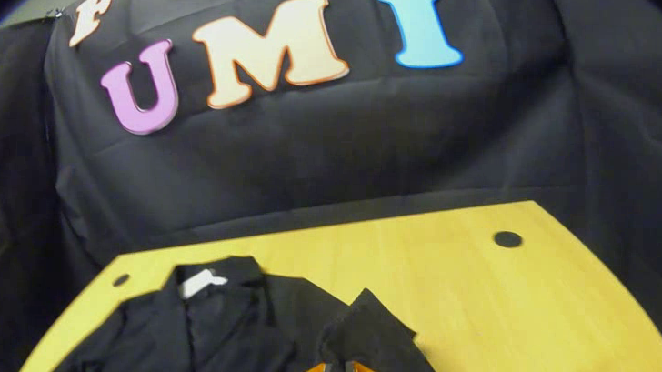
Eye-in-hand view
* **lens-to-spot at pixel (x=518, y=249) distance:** 16 inches.
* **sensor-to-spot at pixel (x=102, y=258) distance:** 31 inches.
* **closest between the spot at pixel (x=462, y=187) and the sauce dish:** No sauce dish in view.
